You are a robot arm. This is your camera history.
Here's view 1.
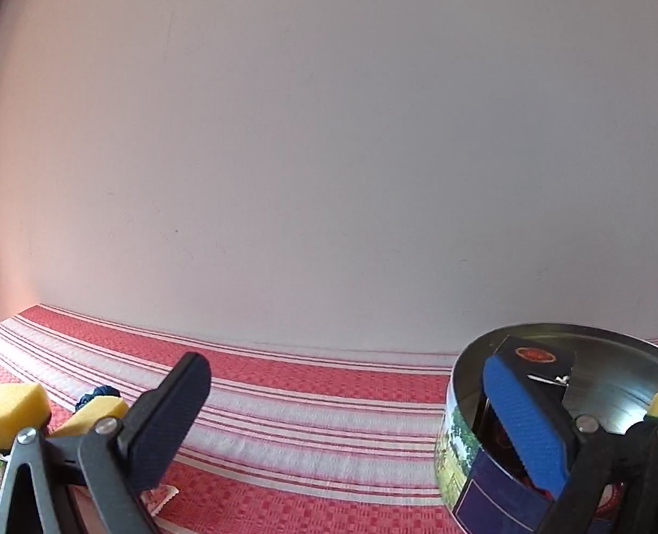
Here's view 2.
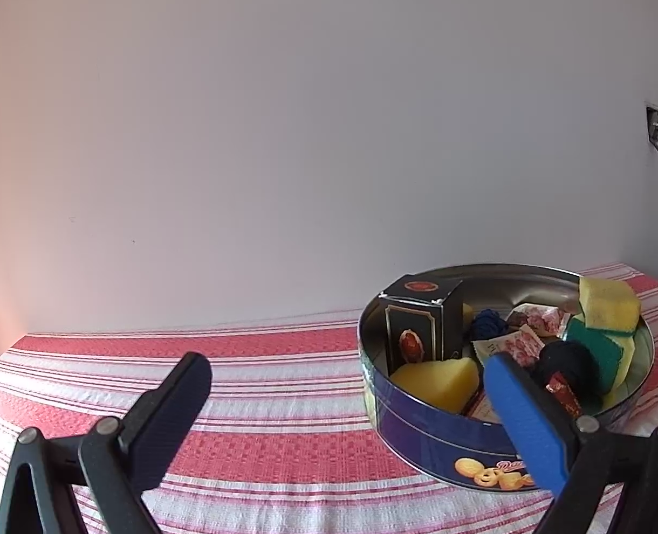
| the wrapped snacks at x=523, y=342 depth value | 27.1 centimetres |
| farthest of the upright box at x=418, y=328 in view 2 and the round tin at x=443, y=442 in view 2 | the upright box |
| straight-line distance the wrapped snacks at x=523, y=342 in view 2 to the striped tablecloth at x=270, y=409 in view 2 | 25.1 centimetres |
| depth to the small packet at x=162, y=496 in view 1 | 16.3 centimetres |
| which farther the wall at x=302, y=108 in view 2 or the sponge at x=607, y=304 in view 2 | the wall |
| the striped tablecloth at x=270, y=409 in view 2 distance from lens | 29.5 centimetres |
